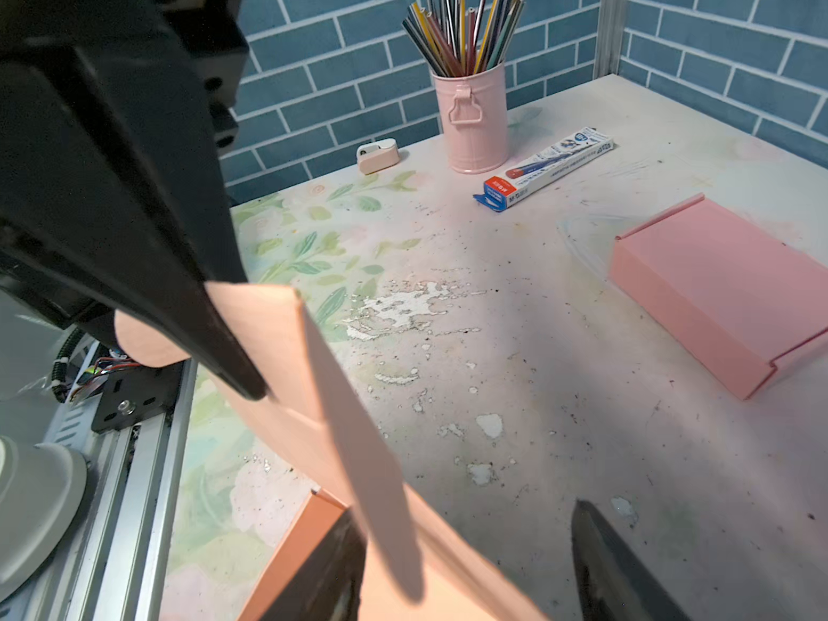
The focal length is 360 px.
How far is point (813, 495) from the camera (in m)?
0.222
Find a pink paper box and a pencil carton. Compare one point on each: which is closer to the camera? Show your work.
Pink paper box: at (749, 303), depth ~ 26.4 cm
Pencil carton: at (508, 187), depth ~ 45.0 cm
Compare the depths: 26.4 < 45.0
Closer to the camera: pink paper box
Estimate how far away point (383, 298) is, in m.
0.386
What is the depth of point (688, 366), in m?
0.286
